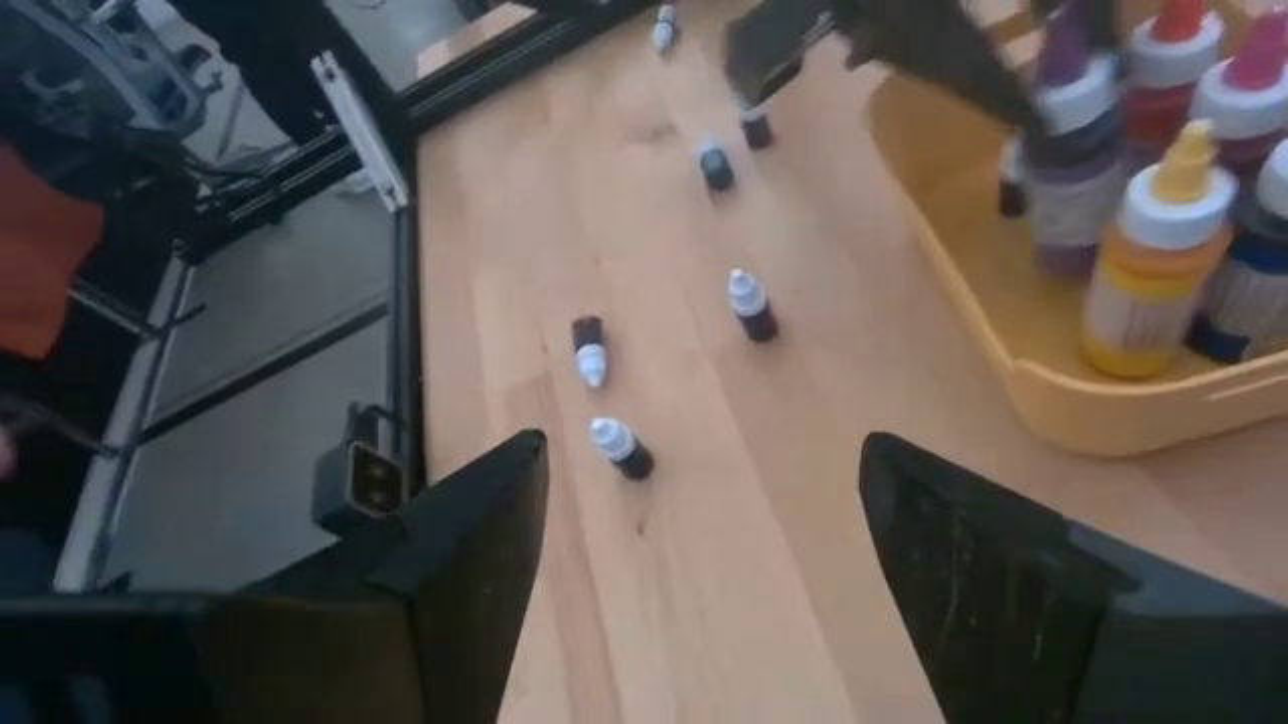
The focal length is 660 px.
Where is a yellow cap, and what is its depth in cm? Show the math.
Position in the image: (1182, 179)
Edges: (1179, 202), (1189, 122)
Apparent size = √((1189 - 1179)² + (202 - 122)²) = 81 px
True size ≈ 2.4 cm
Distance = focal length × true size / apparent size = 660 × 2.4 / 81 = 19.6 cm
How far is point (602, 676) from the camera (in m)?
0.30
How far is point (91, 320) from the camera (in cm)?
240.0
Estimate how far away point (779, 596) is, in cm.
28.5
